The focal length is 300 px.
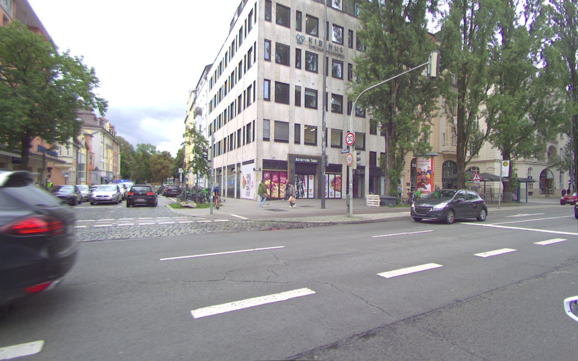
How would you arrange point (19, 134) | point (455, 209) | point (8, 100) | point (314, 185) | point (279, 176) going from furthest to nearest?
1. point (314, 185)
2. point (279, 176)
3. point (19, 134)
4. point (8, 100)
5. point (455, 209)

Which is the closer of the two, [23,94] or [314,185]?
[23,94]

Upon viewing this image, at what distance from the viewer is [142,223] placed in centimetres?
1042

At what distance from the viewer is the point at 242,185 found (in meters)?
28.2

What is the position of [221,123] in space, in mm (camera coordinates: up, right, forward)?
(6935, -8610, 36347)

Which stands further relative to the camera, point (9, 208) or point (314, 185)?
point (314, 185)

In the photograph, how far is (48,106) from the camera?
50.1ft

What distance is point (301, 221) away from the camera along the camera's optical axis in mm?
12069

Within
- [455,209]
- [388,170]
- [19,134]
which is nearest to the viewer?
[455,209]

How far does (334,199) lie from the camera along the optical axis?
2479 centimetres

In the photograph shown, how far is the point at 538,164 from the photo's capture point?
49.3 metres

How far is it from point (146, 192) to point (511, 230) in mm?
19069

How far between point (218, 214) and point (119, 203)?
31.2 feet

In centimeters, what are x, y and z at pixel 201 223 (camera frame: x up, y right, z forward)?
(-144, -326, 1075)

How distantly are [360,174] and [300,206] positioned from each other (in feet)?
49.2

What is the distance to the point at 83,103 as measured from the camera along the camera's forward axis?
47.9 ft

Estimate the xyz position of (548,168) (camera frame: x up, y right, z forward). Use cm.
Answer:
(236, 4465, 5146)

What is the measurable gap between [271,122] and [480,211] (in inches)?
671

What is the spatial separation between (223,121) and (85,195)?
3408cm

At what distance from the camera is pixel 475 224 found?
1146 centimetres

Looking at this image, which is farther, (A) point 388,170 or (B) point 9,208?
(A) point 388,170

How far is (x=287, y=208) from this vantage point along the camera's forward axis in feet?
56.6

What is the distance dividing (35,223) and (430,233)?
30.8 feet
